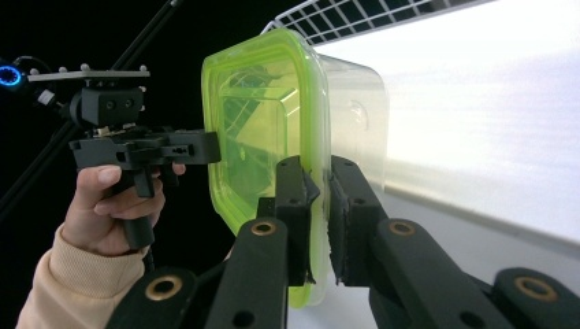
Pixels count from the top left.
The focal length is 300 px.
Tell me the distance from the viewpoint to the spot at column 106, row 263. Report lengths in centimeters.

30.2 centimeters.

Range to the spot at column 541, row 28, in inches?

12.9 inches.

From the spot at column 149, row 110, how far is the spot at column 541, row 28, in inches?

43.8 inches.

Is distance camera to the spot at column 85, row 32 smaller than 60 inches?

Yes.

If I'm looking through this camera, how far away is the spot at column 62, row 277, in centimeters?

29.8 centimeters.

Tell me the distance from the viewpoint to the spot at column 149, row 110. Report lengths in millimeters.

1100 millimeters.

